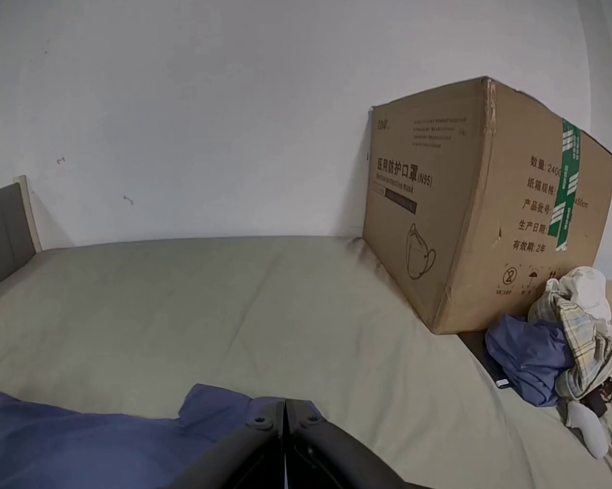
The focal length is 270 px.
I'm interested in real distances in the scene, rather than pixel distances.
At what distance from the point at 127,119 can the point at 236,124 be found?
43.0cm

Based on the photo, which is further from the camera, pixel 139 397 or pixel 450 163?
pixel 450 163

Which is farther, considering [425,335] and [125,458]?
[425,335]

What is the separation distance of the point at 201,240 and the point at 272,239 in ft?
0.857

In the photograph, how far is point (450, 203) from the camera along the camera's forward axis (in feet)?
1.580

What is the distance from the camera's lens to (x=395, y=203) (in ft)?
2.447

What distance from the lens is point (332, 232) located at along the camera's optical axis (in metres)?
1.071

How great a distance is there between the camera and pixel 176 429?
270 millimetres

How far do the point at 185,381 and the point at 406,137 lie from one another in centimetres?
73.4

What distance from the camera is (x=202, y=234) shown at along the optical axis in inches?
39.99

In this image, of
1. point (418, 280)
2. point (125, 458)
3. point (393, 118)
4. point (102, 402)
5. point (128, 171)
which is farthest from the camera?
point (128, 171)

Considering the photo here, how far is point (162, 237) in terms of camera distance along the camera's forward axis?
999 millimetres

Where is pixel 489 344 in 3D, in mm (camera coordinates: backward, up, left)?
(-449, -186, -377)

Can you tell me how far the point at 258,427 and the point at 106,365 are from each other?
458mm

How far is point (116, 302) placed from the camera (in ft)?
1.786

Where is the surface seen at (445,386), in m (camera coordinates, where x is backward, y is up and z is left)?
(-0.369, -0.222, -0.234)

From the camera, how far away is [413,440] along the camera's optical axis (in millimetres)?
279

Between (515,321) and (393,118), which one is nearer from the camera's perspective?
(515,321)

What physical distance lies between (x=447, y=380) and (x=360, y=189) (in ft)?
2.533

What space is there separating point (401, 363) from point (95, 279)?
832mm

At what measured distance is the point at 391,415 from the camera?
1.048ft

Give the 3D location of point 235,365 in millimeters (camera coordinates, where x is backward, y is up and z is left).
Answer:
(-400, -194, 113)

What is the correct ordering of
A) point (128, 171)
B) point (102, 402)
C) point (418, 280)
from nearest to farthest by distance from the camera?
point (102, 402)
point (418, 280)
point (128, 171)
